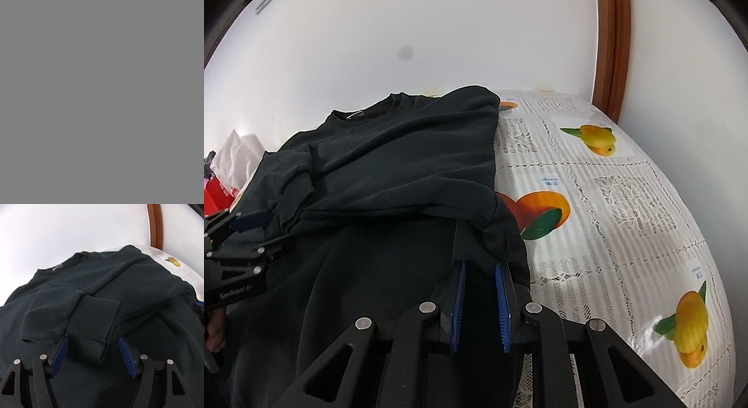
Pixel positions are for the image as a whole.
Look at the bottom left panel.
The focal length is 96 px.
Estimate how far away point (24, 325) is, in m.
0.11
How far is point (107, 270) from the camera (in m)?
0.19
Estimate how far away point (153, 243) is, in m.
0.36
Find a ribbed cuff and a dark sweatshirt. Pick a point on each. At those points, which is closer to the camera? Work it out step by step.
Ribbed cuff: at (93, 323), depth ~ 12.3 cm
Dark sweatshirt: at (110, 279), depth ~ 17.3 cm
Depths: 12.3 < 17.3
Closer to the camera: ribbed cuff
